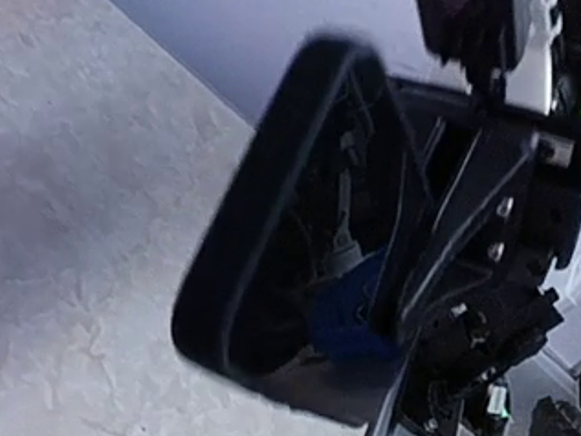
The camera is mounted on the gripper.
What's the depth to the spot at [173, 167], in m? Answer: ~0.593 metres
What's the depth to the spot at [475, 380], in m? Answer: ~0.604 metres
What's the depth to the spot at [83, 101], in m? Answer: ~0.575 metres
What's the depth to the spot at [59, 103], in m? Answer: ~0.548 metres
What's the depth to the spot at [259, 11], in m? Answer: ~0.759 metres
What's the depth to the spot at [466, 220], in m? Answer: ~0.206 metres
